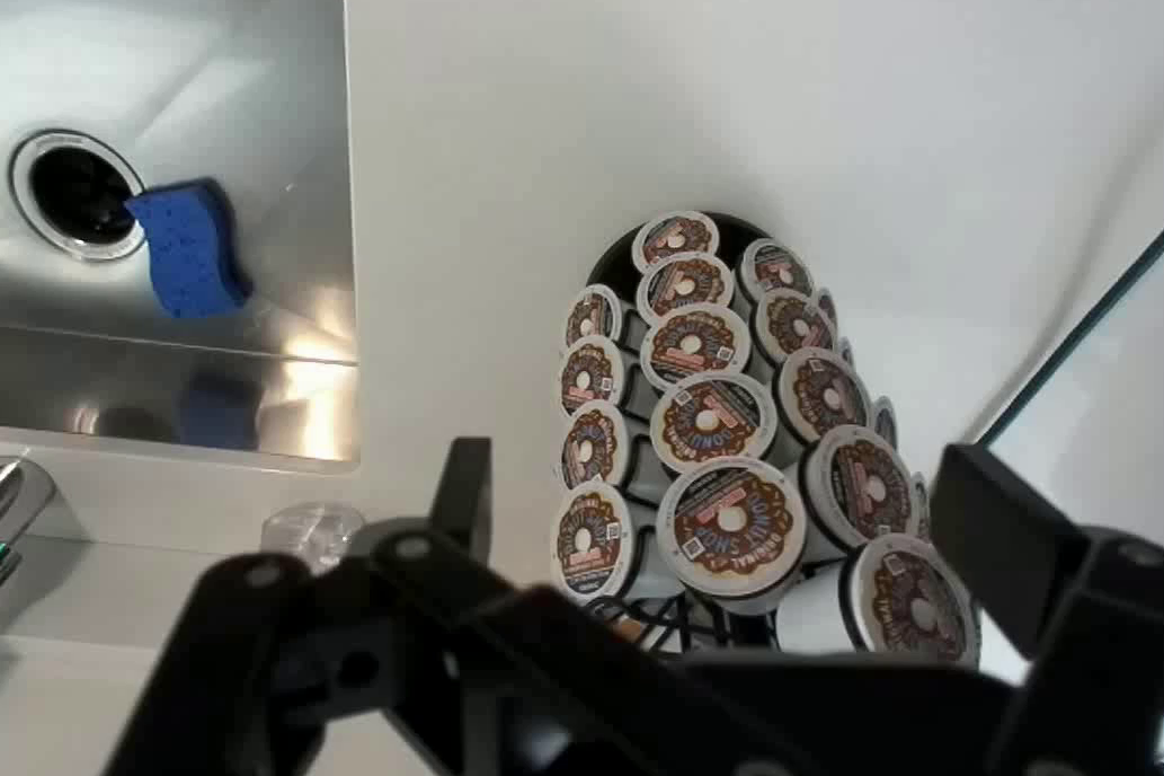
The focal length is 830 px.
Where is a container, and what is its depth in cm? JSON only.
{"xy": [732, 512], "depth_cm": 27.9}
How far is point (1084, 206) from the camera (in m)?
0.505
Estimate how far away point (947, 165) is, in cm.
49.5
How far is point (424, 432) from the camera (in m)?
0.629
